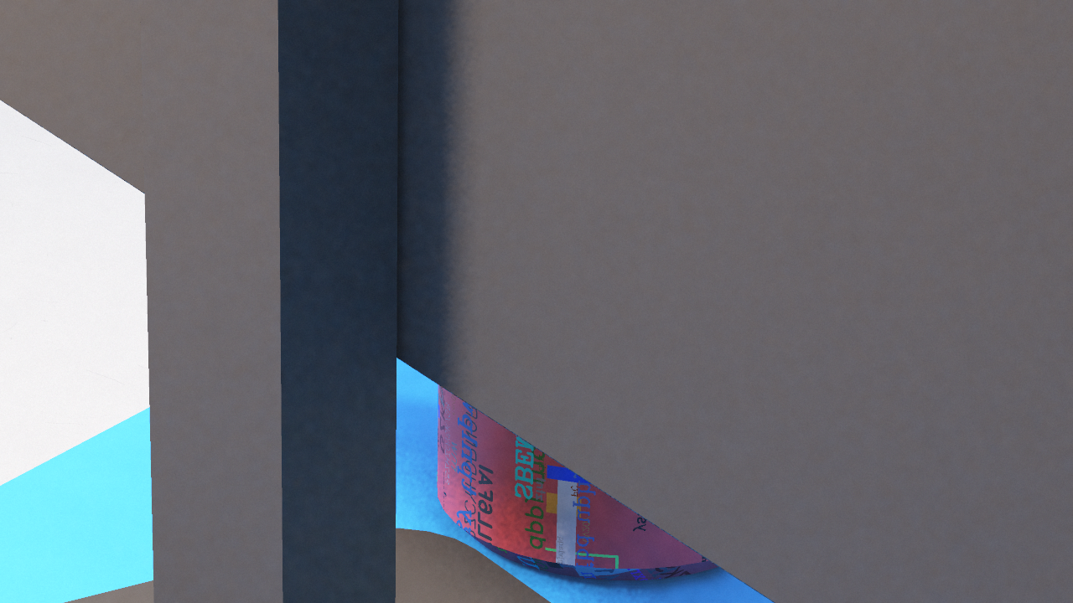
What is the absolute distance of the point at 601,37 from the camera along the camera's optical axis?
592 mm

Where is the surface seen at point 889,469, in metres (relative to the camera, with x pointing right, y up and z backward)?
(0.055, -0.026, -0.545)

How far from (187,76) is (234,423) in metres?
0.067

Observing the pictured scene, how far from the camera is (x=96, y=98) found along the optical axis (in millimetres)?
768

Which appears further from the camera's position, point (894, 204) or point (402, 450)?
point (402, 450)

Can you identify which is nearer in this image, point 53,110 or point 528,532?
point 53,110

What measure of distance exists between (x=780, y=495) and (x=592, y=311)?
57mm

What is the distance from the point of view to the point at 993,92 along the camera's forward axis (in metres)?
0.506

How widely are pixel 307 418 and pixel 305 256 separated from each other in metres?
0.033

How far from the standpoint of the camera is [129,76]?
2.465 ft

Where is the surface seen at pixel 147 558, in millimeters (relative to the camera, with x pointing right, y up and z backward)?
(-94, -62, -857)

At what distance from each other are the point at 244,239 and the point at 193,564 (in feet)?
0.264

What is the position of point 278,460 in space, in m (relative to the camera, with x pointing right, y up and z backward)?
(-0.049, -0.030, -0.664)

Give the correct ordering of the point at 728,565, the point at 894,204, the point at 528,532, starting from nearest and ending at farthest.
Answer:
1. the point at 894,204
2. the point at 728,565
3. the point at 528,532

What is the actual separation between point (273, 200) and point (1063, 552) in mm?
191

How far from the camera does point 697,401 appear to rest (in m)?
0.587

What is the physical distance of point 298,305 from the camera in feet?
2.146

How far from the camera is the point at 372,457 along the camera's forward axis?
675mm

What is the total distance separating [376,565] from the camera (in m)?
0.684

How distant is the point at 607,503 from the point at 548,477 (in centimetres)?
1.5

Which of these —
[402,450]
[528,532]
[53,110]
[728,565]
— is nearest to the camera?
[728,565]

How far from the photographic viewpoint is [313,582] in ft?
2.221

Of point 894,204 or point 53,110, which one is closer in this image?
point 894,204
